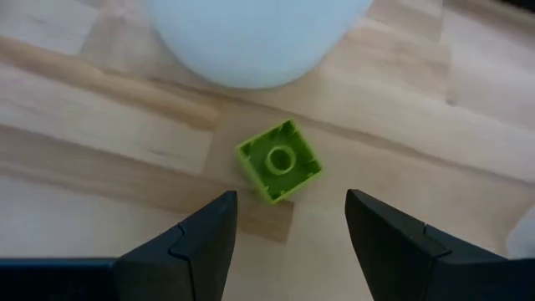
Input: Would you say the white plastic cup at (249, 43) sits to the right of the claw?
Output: No
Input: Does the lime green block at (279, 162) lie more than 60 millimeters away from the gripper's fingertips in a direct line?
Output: No
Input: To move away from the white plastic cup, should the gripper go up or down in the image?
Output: Down
